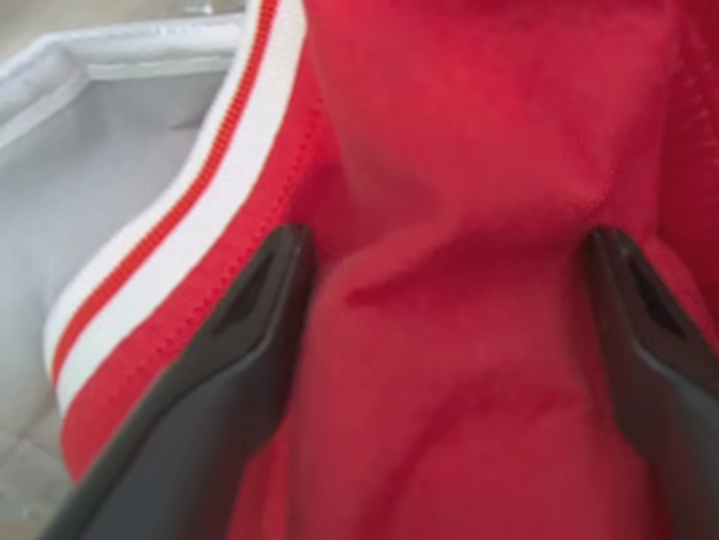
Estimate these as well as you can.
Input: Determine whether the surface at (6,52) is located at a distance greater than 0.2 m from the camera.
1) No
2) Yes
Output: 1
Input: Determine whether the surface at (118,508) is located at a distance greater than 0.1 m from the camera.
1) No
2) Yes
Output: 1
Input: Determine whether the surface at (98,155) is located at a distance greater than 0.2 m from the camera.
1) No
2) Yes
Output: 1
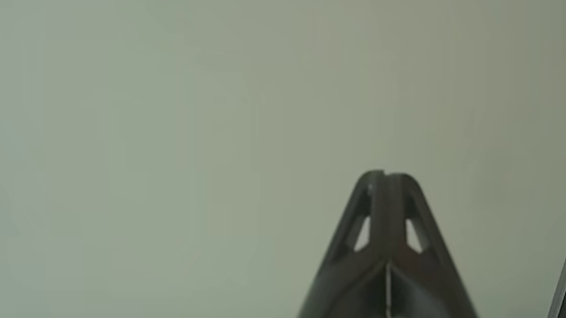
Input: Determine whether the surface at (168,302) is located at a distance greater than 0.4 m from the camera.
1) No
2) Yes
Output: 2
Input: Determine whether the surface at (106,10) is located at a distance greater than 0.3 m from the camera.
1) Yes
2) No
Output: 1
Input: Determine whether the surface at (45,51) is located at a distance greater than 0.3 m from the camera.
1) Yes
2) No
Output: 1
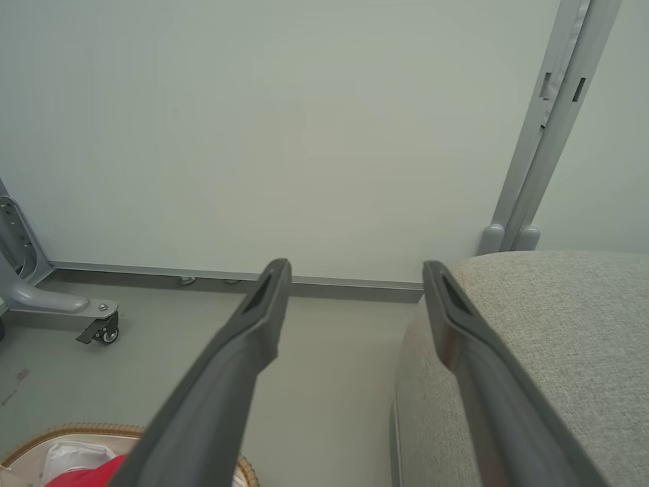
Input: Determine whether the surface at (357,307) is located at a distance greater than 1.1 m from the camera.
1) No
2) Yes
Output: 1
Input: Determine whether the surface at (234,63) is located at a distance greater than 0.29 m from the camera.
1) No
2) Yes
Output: 2
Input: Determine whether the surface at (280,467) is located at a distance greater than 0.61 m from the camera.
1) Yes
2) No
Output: 2
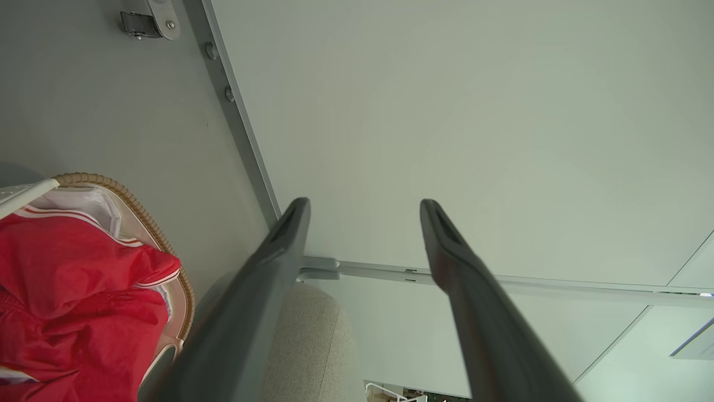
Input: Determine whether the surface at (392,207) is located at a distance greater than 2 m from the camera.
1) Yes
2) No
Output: 2
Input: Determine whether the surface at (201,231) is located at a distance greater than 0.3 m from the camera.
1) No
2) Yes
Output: 2
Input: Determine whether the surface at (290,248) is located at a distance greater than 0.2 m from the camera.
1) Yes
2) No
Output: 2
